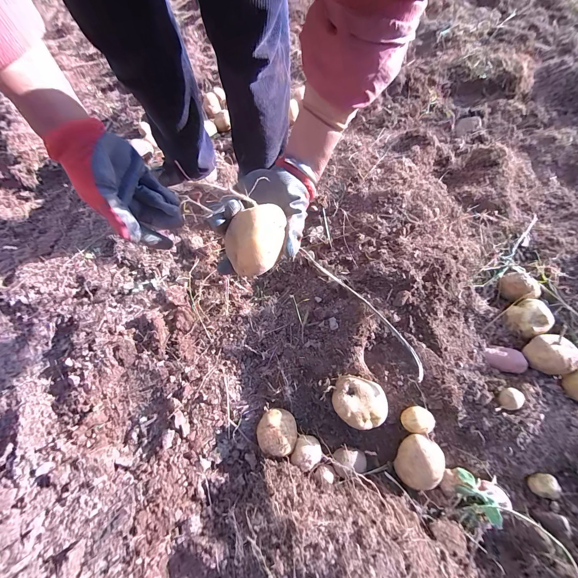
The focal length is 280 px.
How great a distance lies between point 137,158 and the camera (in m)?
0.359

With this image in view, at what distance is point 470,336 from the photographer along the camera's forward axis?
0.470 m

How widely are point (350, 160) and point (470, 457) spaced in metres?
0.639

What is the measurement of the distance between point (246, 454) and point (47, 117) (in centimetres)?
50.6

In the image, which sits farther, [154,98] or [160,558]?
[154,98]

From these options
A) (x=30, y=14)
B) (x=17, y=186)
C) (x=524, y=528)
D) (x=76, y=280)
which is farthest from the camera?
(x=17, y=186)

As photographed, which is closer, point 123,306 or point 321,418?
point 321,418

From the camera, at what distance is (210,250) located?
23.93 inches

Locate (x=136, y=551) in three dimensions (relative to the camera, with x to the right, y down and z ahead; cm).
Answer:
(-20.1, 34.6, 37.3)

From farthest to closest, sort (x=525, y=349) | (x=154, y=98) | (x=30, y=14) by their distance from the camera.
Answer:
(x=154, y=98) → (x=525, y=349) → (x=30, y=14)

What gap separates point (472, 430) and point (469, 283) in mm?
230

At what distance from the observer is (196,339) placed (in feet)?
1.759

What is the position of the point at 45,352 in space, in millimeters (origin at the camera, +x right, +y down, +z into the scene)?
(-455, 119, 528)

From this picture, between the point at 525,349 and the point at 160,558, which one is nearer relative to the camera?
the point at 160,558

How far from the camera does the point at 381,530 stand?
1.127ft

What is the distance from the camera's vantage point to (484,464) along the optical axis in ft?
1.351

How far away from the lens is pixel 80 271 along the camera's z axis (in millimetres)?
578

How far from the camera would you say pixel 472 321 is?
18.90 inches

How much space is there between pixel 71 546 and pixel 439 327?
1.977 feet

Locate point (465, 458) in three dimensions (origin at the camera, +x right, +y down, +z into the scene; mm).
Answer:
(262, 250, 419)

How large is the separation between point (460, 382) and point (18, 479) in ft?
2.215

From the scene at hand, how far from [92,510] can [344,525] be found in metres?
0.352

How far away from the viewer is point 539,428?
40.7cm
